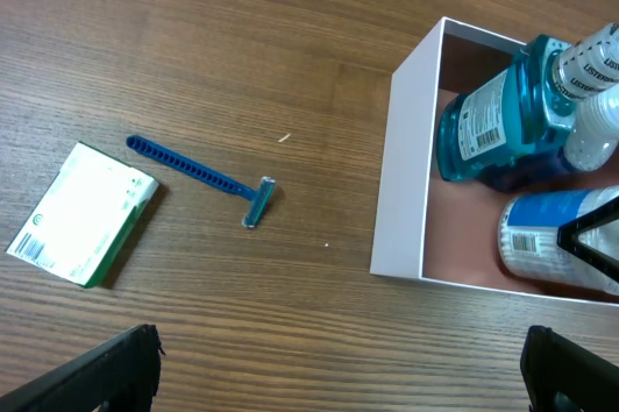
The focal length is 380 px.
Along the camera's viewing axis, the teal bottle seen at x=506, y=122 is two hundred sixty-one millimetres out.
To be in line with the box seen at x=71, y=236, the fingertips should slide one hundred eighty-one millimetres left.
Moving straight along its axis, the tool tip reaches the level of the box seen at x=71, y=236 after one hundred forty-seven millimetres.
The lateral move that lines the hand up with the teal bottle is one hundred fifteen millimetres right.
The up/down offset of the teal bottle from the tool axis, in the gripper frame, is twelve millimetres up.
